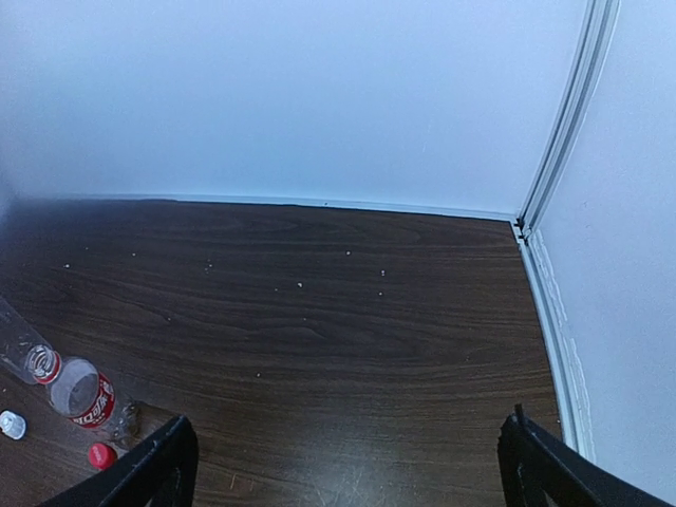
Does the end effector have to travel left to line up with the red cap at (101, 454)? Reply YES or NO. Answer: YES
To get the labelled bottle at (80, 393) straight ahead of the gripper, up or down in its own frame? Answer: down
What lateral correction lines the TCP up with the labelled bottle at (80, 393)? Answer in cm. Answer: left by 23.6 cm
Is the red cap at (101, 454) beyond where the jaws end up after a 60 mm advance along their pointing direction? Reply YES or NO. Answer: YES
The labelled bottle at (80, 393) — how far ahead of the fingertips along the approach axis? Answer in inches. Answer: 4.3 in
